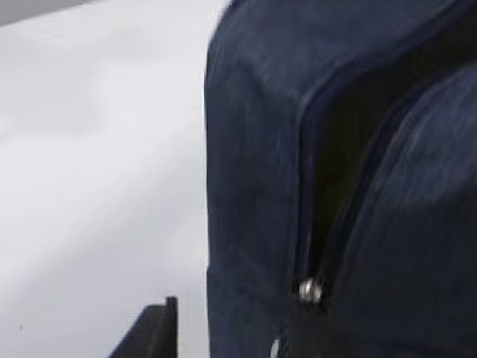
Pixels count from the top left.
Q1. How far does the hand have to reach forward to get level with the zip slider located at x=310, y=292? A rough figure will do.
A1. about 7 cm

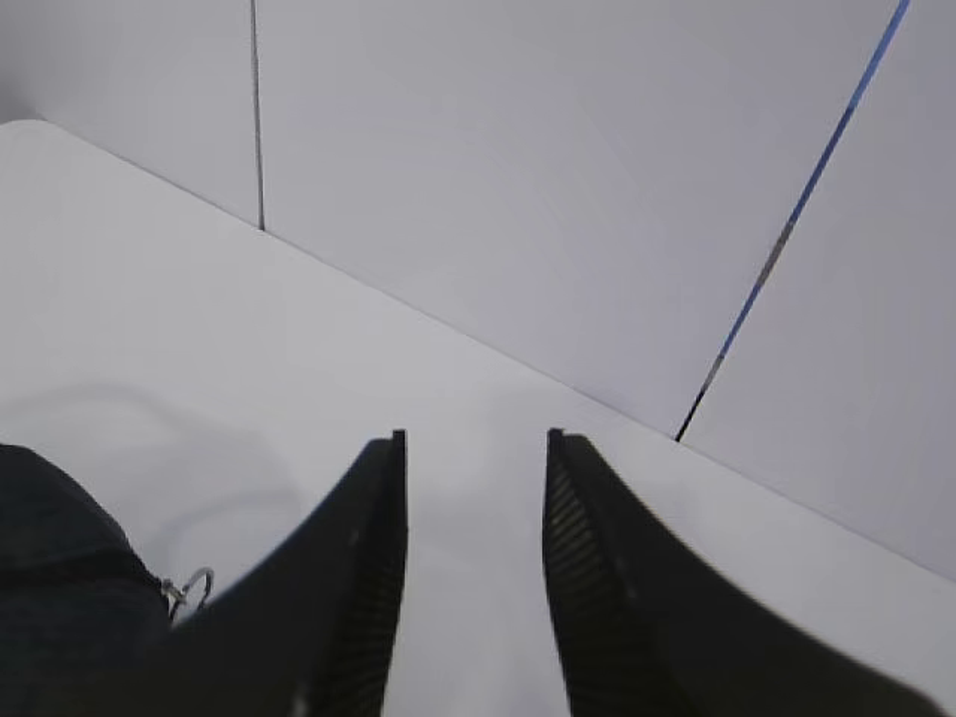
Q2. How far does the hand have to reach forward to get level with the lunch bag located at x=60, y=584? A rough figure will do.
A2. about 8 cm

